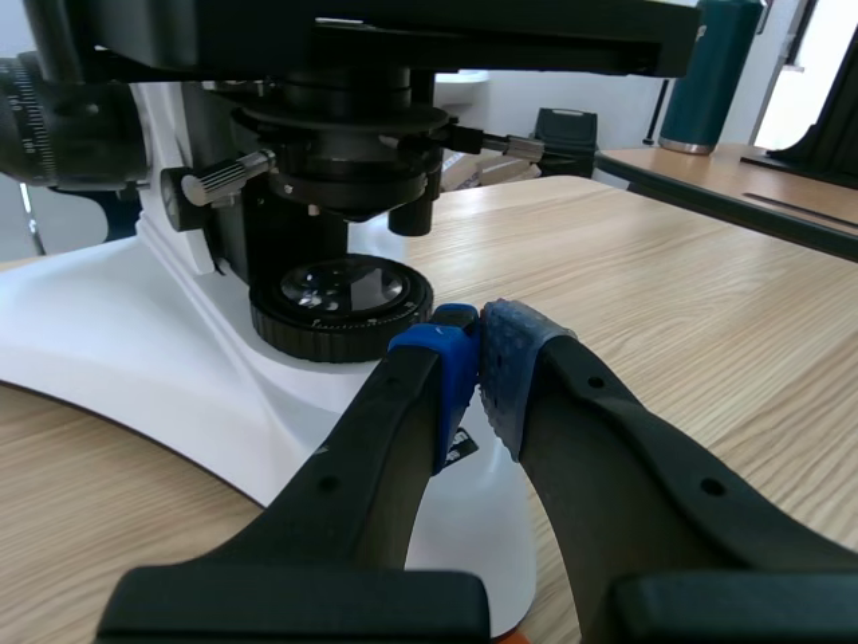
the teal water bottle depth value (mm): 869
